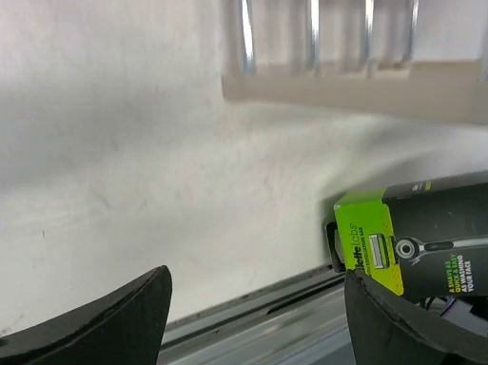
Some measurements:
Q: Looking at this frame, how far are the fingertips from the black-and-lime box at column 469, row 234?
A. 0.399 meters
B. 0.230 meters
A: B
